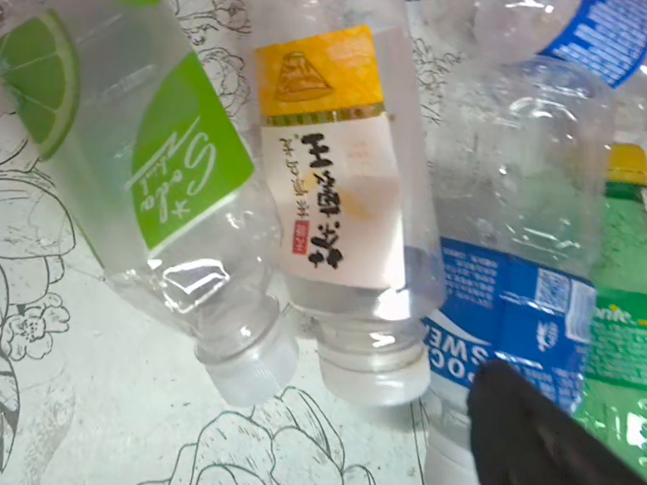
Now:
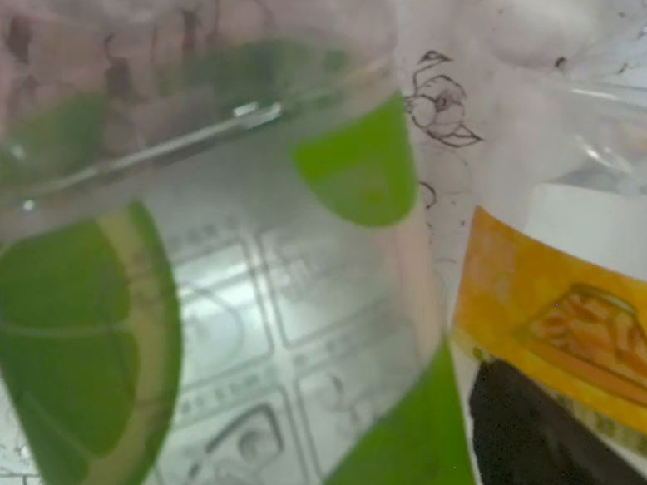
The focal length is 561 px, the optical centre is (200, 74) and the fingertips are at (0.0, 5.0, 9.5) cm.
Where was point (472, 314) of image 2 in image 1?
[262, 101]
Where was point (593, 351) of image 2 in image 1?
[298, 83]
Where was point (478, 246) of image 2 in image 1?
[257, 66]
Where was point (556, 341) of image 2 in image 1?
[287, 89]
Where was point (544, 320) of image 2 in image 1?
[280, 82]
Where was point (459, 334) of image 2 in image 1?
[259, 116]
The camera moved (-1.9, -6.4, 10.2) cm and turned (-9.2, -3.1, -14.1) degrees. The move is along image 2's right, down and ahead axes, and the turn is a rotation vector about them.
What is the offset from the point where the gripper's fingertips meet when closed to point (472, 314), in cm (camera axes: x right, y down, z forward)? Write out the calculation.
Match in image 1: (262, 101)
Lens distortion: small
With the camera's turn undone = (262, 101) rotated by (9.2, 3.1, 14.1) degrees = (295, 30)
Parallax in y = 30 - 314 = -284 px
Pixels from centre = 30 - 74 = -44 px
Depth = (focal length * move down - pixels from centre * move ahead) / parallax = (561 * (-6.4) - (-44) * 10.2) / (-284) = (-3590.4 - (-448.8)) / (-284) = -3141.6 / (-284) = 11.1 cm
Right of the camera: about 5.4 cm
Down from the camera: about 4.5 cm
From the fingertips = (right, down, depth) - fingertips = (5.4, 4.5, 11.1) - (0.0, 5.0, 9.5) = (5.4, -0.5, 1.6) cm
Between the fingers? no
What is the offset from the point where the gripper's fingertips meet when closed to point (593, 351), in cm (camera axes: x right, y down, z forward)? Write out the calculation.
Match in image 1: (298, 83)
Lens distortion: small
With the camera's turn undone = (298, 83) rotated by (9.2, 3.1, 14.1) degrees = (336, 21)
Parallax in y = 21 - 351 = -330 px
Pixels from centre = 21 - 74 = -53 px
Depth = (focal length * move down - pixels from centre * move ahead) / parallax = (561 * (-6.4) - (-53) * 10.2) / (-330) = (-3590.4 - (-540.6)) / (-330) = -3049.8 / (-330) = 9.2 cm
Right of the camera: about 6.5 cm
Down from the camera: about 4.3 cm
From the fingertips = (right, down, depth) - fingertips = (6.5, 4.3, 9.2) - (0.0, 5.0, 9.5) = (6.5, -0.7, -0.3) cm
Between the fingers? no
